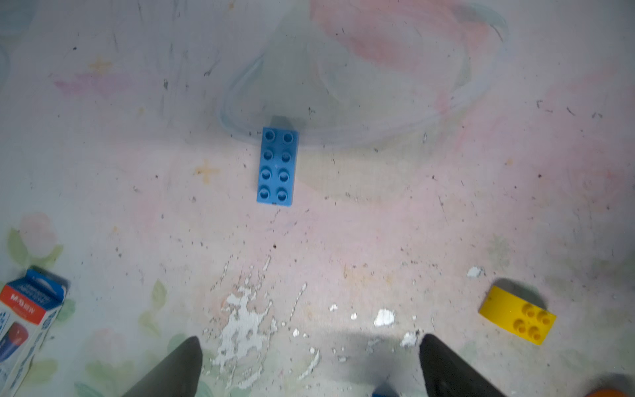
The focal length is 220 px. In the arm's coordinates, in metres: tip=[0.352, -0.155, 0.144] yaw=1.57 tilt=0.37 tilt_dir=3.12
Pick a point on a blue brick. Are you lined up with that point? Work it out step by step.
Blue brick: at (277, 167)
Spot straight below the gripper: (309, 251)
Gap right in the image ≈ -0.029 m
Gap up in the image ≈ 0.078 m
Image right, in the arm's axes = (cos(yaw), sin(yaw)) = (cos(1.57), sin(1.57)) = (0.001, 1.000)
Image up, in the arm's axes = (-sin(yaw), cos(yaw)) = (-1.000, 0.001)
Move = gap right × image right + gap up × image up = -0.029 × (0.001, 1.000) + 0.078 × (-1.000, 0.001) = (-0.078, -0.029) m
New position = tip + move = (0.352, -0.155) + (-0.078, -0.029) = (0.274, -0.184) m
Distance to move = √((-0.078)² + (-0.029)²) = 0.083 m
Lined up (within 0.02 m)? 0.083 ≥ 0.02, so no
